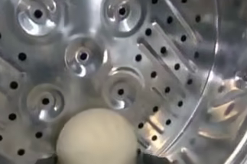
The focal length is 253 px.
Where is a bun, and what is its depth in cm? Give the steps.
Location: (98, 145)
Edges: (57, 146), (138, 146)
Span in pixels = 138 - 57 = 81 px
Physical span ~ 7.4 cm
Depth = focal length * physical span / span in pixels = 253 * 7.4 / 81 = 23.1 cm
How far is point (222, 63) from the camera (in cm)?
24.9
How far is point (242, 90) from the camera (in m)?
0.228
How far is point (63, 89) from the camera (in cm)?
22.4
